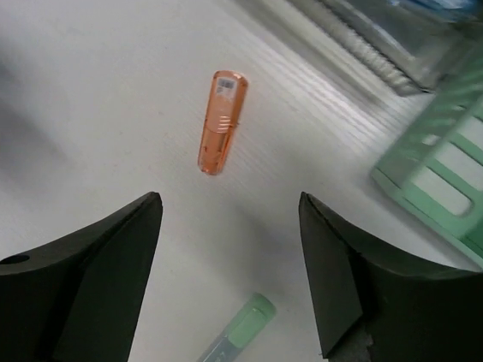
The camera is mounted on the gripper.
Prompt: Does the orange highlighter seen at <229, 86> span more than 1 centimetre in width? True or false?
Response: True

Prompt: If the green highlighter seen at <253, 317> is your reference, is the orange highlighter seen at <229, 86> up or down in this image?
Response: Up

